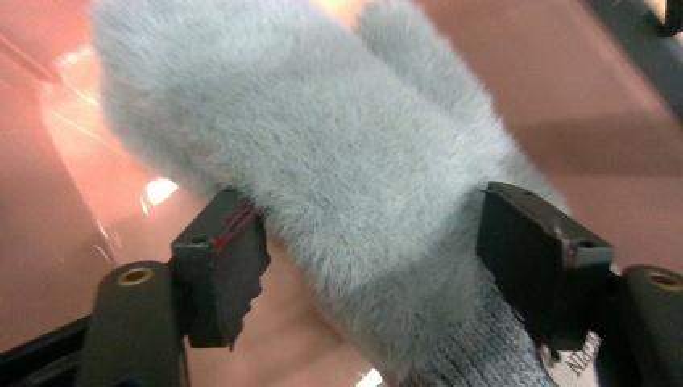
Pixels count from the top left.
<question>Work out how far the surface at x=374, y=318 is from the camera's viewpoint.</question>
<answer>Somewhere near 7.7 centimeters.</answer>
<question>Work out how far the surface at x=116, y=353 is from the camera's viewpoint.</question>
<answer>Somewhere near 4.8 centimeters.</answer>
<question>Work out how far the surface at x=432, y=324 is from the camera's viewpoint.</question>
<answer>Somewhere near 7.9 centimeters.</answer>
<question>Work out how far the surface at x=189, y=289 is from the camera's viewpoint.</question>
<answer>Somewhere near 6.6 centimeters.</answer>
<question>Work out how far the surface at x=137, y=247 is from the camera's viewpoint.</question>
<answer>Somewhere near 14.1 centimeters.</answer>
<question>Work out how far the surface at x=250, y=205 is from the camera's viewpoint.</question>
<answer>Somewhere near 7.9 centimeters.</answer>
